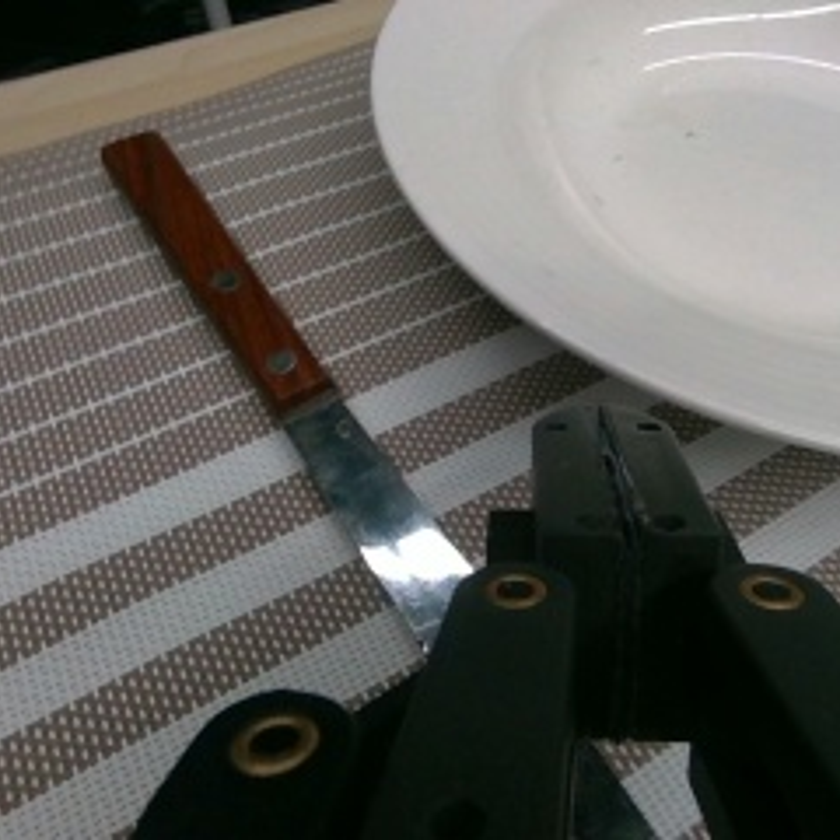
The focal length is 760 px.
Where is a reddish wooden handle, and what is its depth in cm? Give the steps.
Position in the image: (145, 166)
Opposite edges: (189, 288), (241, 252)
Apparent size = sqrt((241 - 189)^2 + (288 - 252)^2) = 63 px
True size: about 1.4 cm
Distance = focal length * true size / apparent size = 760 * 1.4 / 63 = 16.9 cm
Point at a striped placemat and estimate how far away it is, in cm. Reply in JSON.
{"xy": [78, 568], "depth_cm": 13.6}
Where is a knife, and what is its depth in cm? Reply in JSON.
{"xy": [418, 565], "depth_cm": 13.8}
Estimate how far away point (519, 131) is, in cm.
17.9
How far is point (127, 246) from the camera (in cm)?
18.1
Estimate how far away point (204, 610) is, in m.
0.133
